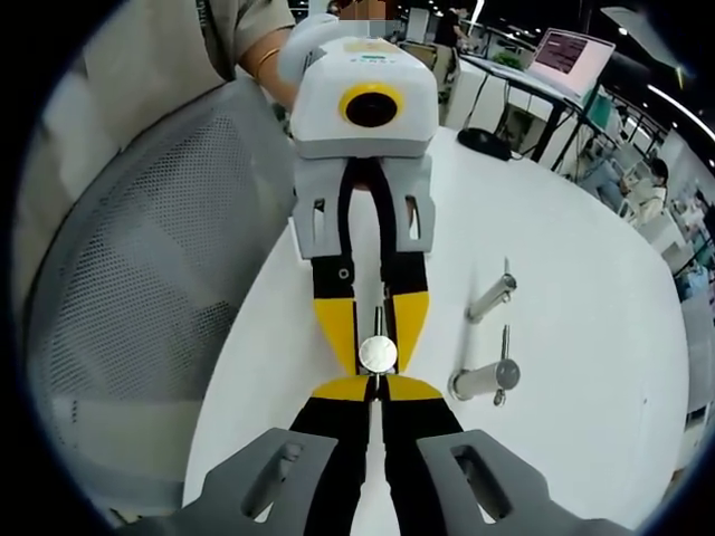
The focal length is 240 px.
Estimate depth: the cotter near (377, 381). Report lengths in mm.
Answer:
106 mm
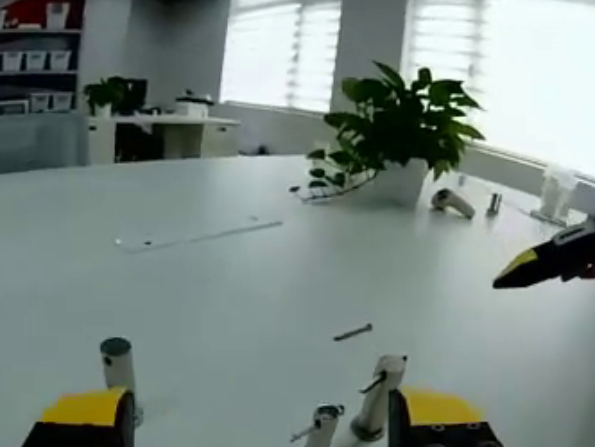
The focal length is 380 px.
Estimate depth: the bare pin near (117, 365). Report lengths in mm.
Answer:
194 mm
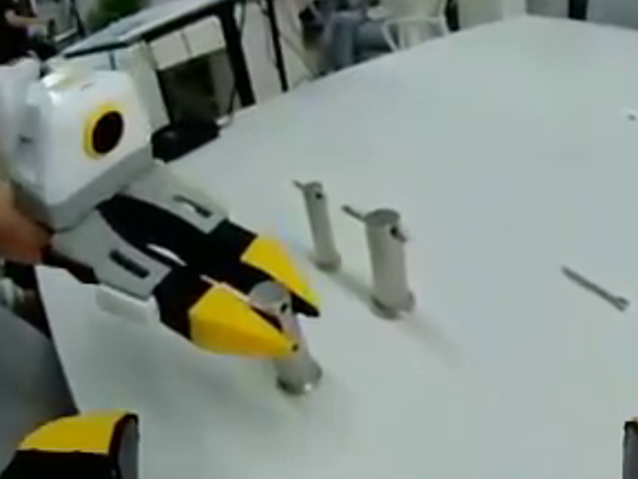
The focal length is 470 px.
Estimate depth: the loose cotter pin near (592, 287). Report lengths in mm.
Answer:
257 mm
